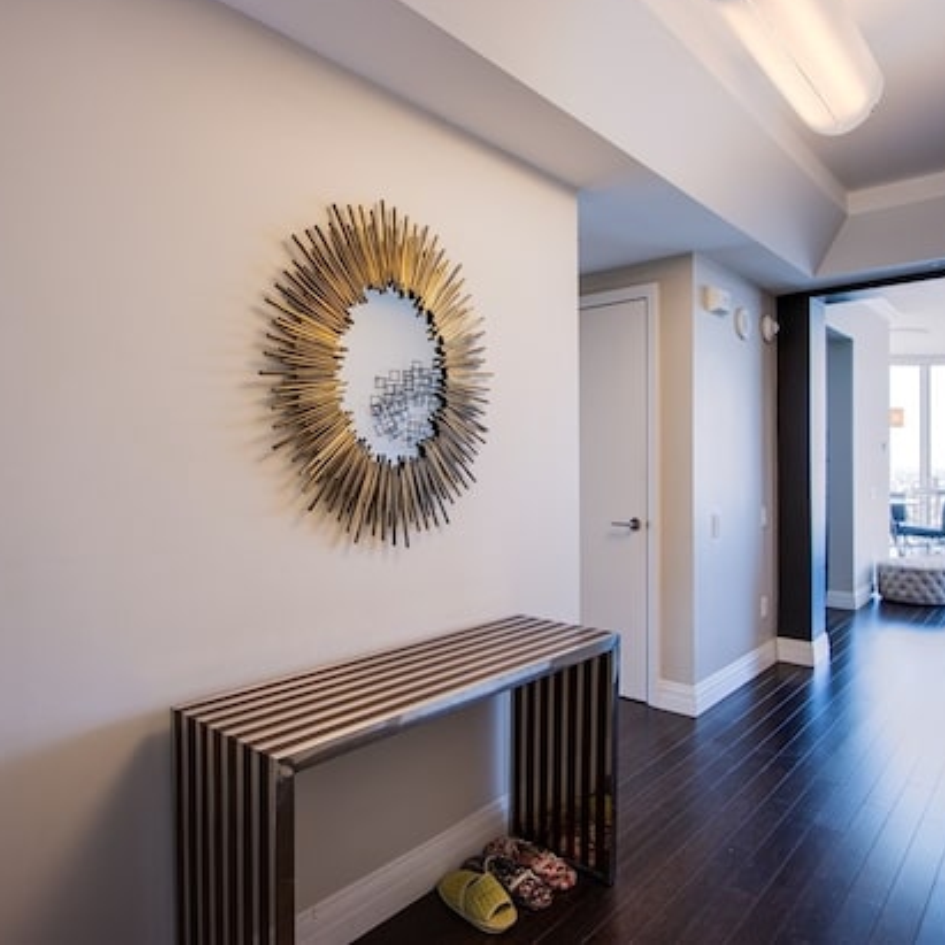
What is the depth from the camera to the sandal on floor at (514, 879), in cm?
211.9
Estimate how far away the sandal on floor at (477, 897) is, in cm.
201.2
